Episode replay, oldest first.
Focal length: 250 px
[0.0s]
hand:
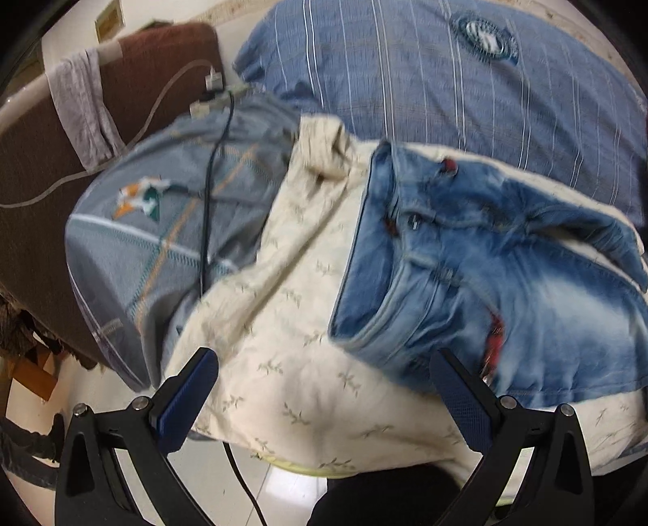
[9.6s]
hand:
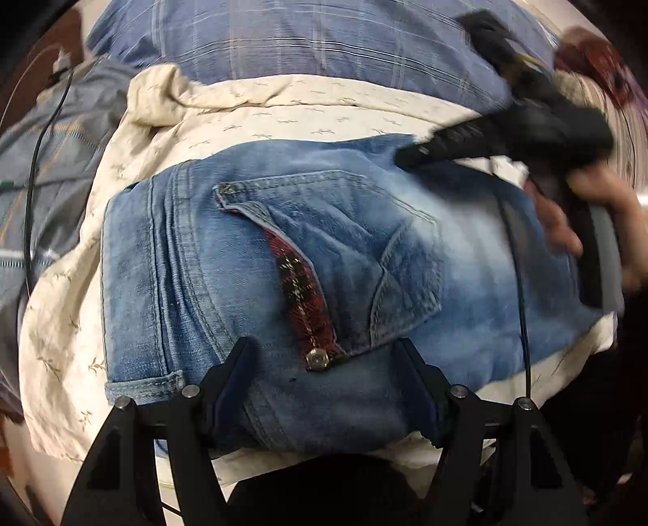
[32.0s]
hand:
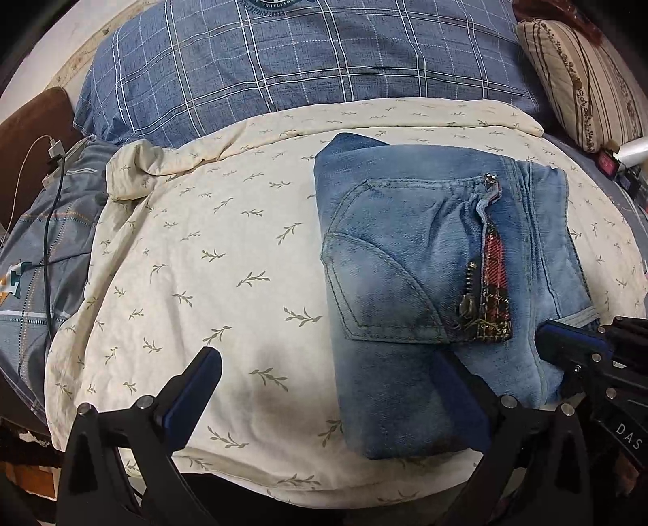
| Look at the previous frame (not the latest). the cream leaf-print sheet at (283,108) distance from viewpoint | 27.6cm |
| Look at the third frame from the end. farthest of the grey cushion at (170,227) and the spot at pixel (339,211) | The spot at pixel (339,211) |
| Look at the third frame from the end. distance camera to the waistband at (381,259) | 21.3cm |
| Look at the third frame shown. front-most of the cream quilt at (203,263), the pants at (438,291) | The pants |
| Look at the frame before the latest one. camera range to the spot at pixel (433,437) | 6.1cm |
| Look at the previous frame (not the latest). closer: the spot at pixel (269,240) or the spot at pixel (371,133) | The spot at pixel (269,240) |
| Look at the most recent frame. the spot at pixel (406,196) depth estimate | 13.4cm |
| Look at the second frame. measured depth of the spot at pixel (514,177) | 25.3cm |
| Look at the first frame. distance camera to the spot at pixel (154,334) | 20.4cm |
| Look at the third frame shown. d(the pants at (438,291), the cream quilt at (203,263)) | 18.6cm |
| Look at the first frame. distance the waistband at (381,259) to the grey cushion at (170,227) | 22.1cm |
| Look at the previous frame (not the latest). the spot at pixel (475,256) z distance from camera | 15.4cm |
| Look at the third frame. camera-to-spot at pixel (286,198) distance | 22.9cm |
